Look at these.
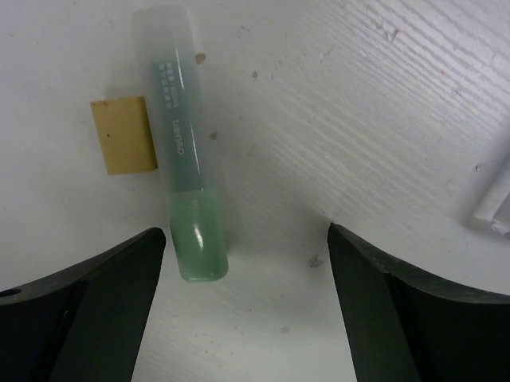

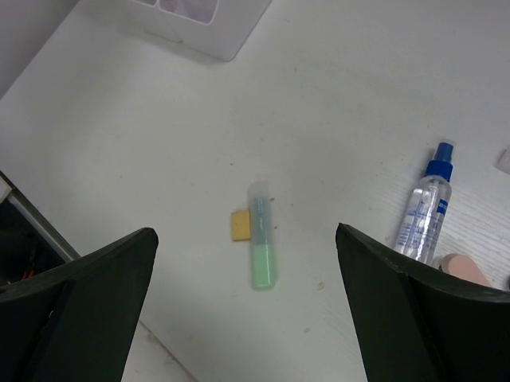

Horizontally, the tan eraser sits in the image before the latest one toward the left.
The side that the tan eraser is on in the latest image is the right.
